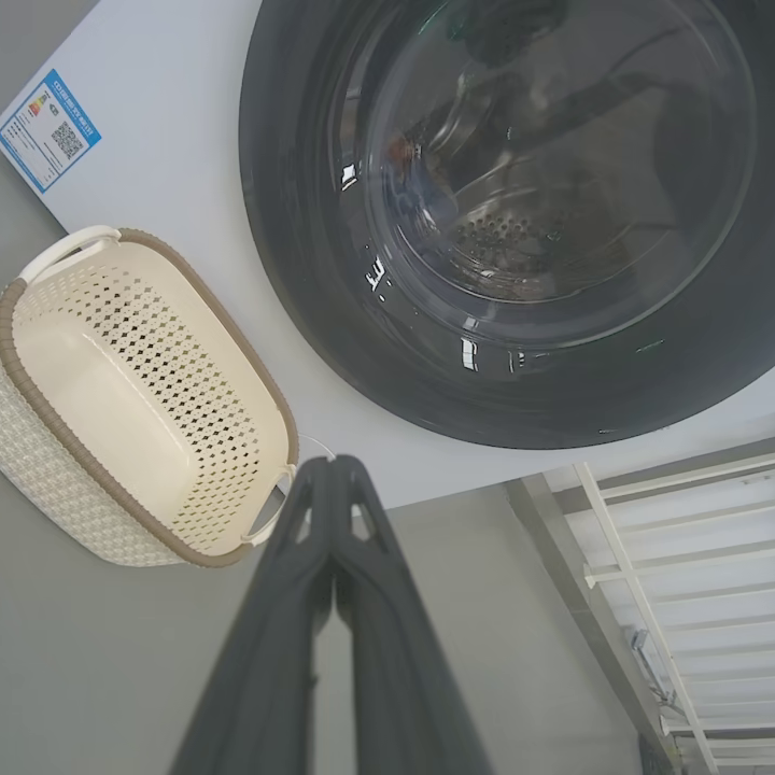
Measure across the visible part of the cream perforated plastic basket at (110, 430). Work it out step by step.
True size ~ 23.5 cm
Edge pixels: (27, 497), (236, 329)
Apparent size = sqrt((236 - 27)**2 + (497 - 329)**2) = 268 px
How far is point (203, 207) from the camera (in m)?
0.48
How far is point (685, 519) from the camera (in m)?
1.57
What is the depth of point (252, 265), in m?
0.50
